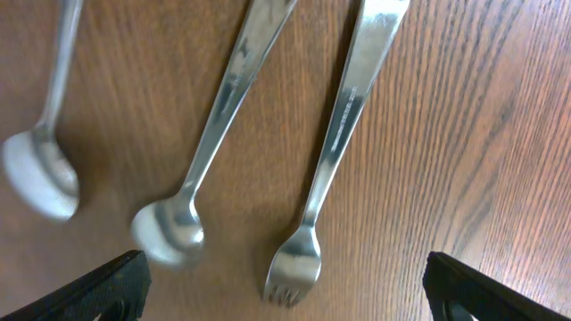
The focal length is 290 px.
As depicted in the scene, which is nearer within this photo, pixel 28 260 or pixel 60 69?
pixel 60 69

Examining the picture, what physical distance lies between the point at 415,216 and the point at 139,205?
15.5 cm

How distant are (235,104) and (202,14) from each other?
41 millimetres

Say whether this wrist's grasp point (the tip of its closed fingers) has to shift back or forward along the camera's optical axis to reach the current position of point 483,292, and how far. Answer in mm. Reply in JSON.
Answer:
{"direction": "back", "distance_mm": 28}

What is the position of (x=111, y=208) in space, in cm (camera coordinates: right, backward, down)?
(-10.1, -16.9, 2.9)

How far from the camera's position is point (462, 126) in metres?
0.136

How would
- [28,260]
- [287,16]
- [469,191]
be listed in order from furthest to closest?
1. [28,260]
2. [469,191]
3. [287,16]

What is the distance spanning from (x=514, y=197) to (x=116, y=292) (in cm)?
17.9

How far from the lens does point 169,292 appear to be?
19.1 cm

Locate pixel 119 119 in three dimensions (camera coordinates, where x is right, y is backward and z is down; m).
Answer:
(-0.084, -0.148, -0.020)

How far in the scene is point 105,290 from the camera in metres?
0.074

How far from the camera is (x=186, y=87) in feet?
0.457

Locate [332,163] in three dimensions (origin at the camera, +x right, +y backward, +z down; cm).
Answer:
(2.4, -14.2, 0.2)

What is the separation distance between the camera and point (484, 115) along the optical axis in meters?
0.133

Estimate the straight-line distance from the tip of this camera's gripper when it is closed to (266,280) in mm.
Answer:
94

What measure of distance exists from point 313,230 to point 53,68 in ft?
0.504

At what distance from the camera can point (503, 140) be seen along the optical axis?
5.38 inches

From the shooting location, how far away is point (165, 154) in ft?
0.504

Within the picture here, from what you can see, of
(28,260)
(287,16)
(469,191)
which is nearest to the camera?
(287,16)

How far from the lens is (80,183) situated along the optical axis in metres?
0.165

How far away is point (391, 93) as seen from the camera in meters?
0.133

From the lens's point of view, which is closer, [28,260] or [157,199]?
[157,199]

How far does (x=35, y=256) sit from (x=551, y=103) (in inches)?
11.95

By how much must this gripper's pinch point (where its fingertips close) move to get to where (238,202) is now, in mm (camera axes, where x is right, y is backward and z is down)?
(-24, -66, -11)

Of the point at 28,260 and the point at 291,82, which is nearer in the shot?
the point at 291,82

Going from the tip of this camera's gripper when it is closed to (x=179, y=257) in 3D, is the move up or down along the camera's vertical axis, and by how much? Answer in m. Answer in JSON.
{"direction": "down", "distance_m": 0.024}

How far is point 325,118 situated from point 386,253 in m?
0.088
